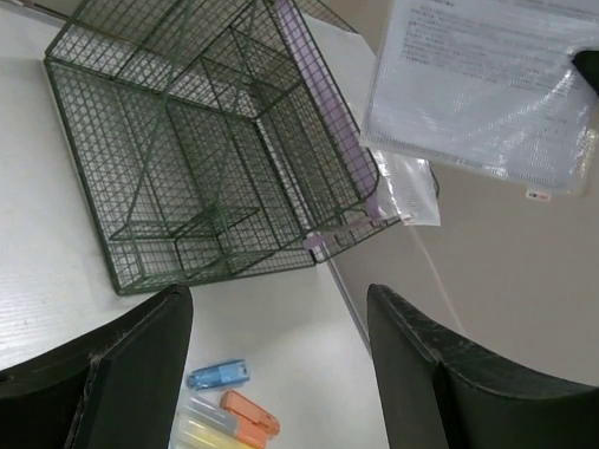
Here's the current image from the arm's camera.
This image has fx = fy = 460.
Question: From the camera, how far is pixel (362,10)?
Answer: 86.0cm.

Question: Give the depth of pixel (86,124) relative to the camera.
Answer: 54.1cm.

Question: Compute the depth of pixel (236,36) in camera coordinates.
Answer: 67.0cm.

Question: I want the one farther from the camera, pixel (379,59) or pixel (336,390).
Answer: Pixel (336,390).

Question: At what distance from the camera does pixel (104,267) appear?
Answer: 47.1cm.

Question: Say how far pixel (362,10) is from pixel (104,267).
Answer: 66.5cm.

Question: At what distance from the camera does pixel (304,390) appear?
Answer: 61.8cm.

